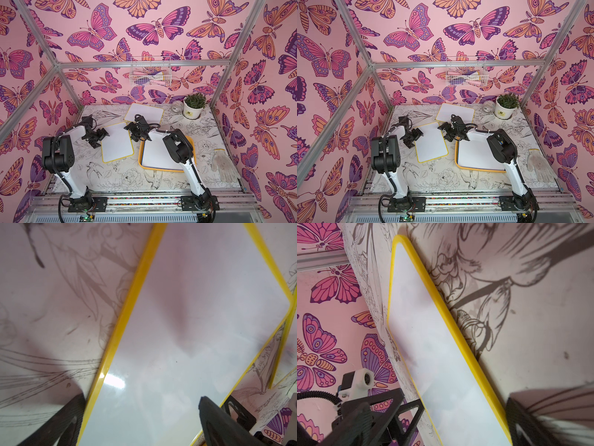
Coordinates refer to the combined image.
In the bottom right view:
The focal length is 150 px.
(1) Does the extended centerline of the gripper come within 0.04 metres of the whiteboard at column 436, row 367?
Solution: Yes.
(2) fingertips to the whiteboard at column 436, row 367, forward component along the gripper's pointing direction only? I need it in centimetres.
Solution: Close to 7.1 centimetres.
